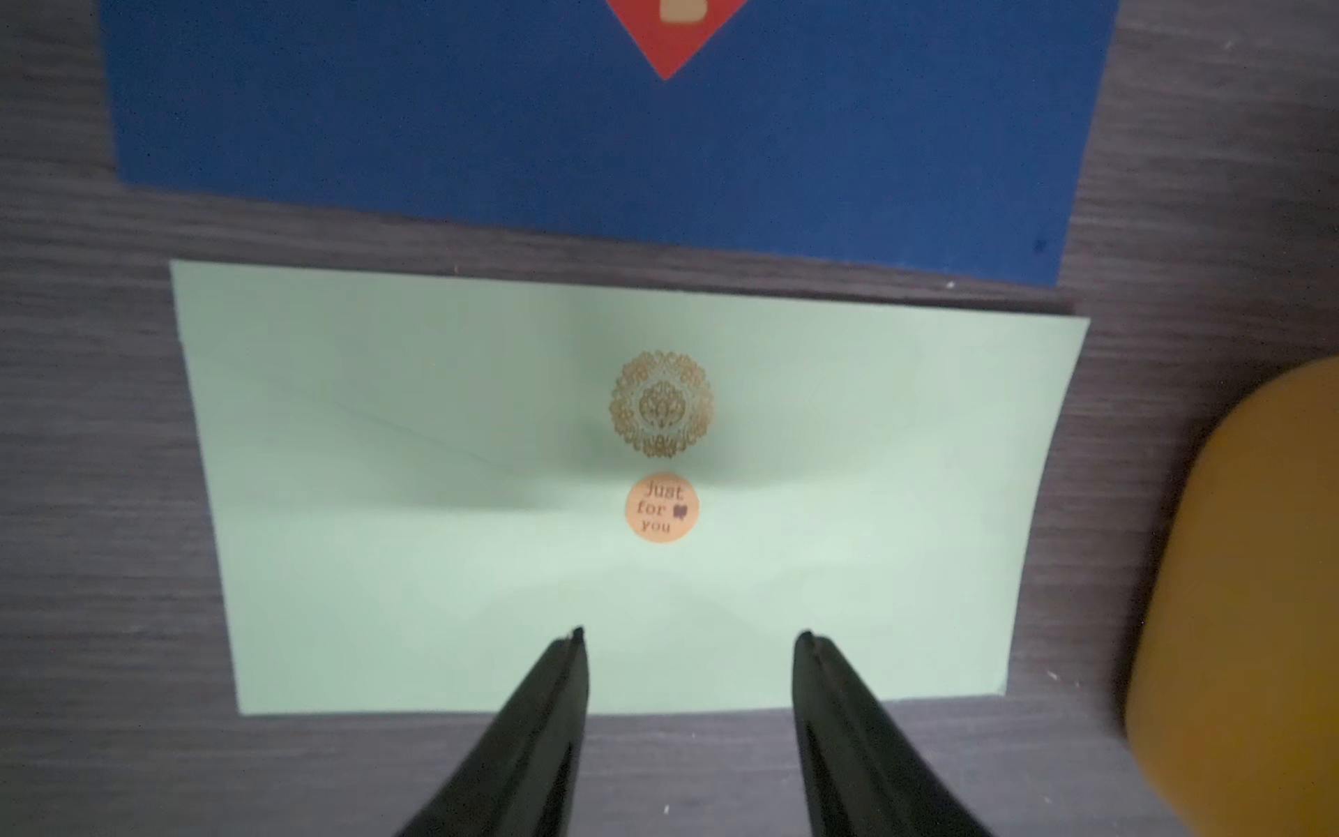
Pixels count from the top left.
Operator: Thinking about their actual sizes, which is smaller, the light green envelope or the round sticker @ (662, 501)?
Robot: round sticker
Operator: Seen from the wrist camera, is moving the round sticker toward the light green envelope a move to the right or to the left?
Robot: left
